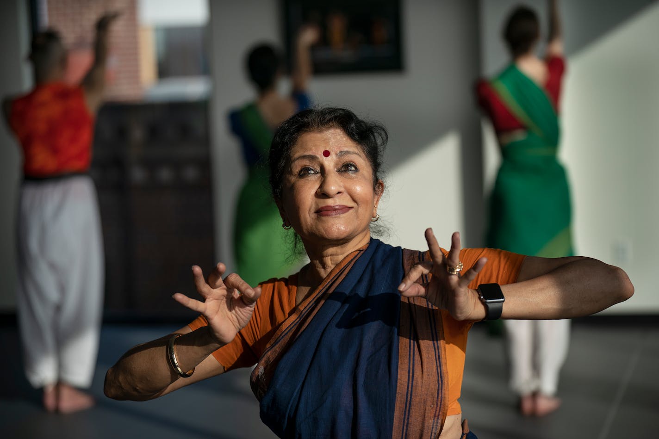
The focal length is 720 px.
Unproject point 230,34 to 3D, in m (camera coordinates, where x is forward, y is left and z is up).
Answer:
(5.34, 0.74, 1.38)

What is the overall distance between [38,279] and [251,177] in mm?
1236

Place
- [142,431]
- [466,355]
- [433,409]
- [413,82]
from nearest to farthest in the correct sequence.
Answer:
[433,409] → [142,431] → [466,355] → [413,82]

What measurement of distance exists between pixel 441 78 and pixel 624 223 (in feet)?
5.27

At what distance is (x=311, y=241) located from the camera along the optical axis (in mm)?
1581

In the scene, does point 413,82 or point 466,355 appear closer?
point 466,355

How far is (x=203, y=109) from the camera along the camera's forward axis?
5934 millimetres

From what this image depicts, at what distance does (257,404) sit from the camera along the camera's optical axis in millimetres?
3576

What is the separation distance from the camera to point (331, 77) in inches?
208

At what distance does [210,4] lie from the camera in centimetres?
533

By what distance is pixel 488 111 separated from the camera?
352 cm

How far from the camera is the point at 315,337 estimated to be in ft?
4.66

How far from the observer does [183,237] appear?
20.1ft

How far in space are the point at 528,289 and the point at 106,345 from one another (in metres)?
4.18

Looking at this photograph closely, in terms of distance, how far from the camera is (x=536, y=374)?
11.2ft

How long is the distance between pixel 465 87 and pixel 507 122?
1.72 m

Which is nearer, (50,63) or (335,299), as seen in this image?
(335,299)

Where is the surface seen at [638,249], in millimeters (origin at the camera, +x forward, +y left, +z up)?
(4855, -2091, -204)

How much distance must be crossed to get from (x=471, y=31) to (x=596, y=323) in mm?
2218

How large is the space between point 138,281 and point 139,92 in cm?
196

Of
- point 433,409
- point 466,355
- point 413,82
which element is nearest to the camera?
point 433,409

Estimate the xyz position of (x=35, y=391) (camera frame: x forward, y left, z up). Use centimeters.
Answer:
(405, 166, -97)

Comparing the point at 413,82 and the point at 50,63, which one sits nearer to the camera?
the point at 50,63
